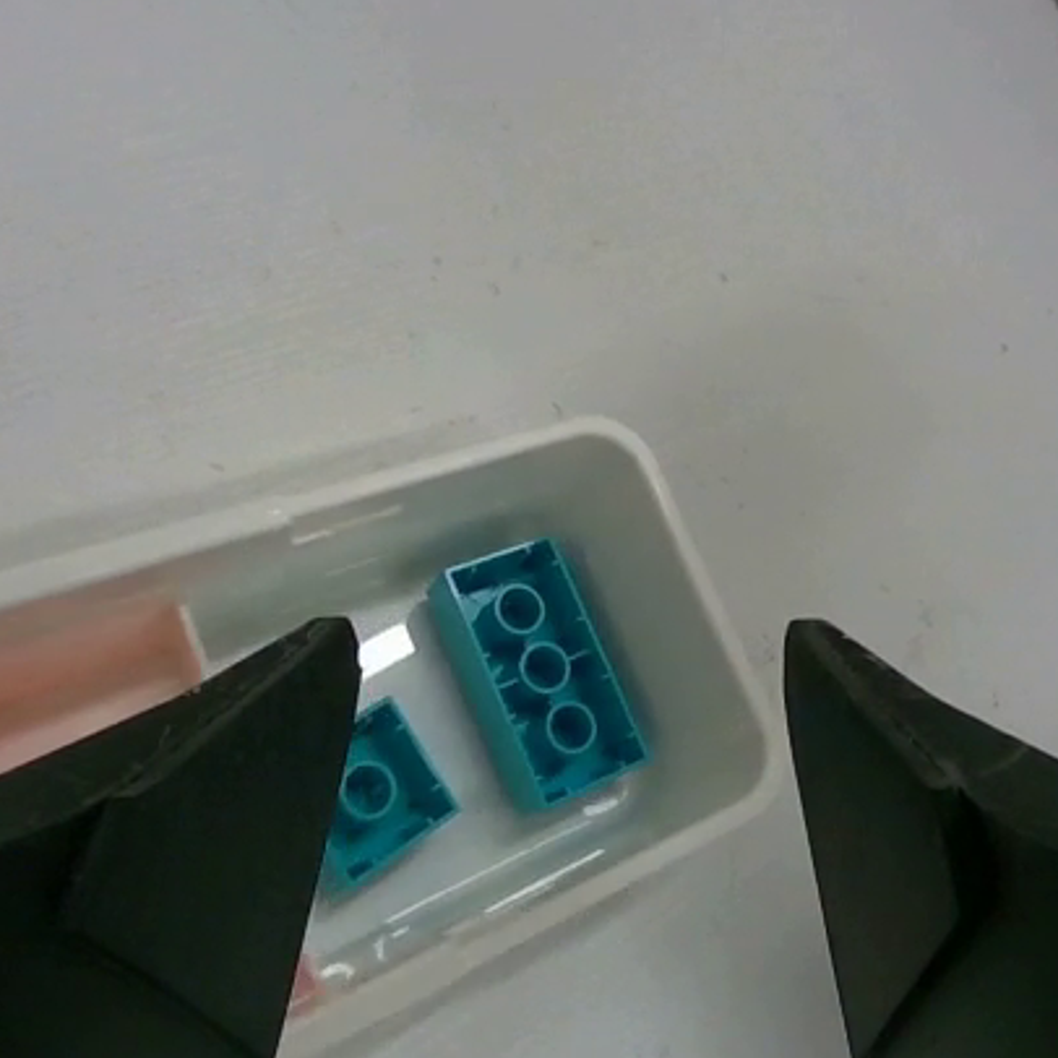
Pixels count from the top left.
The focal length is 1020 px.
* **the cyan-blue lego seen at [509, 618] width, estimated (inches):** 1.4
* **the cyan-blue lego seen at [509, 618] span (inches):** 2.5
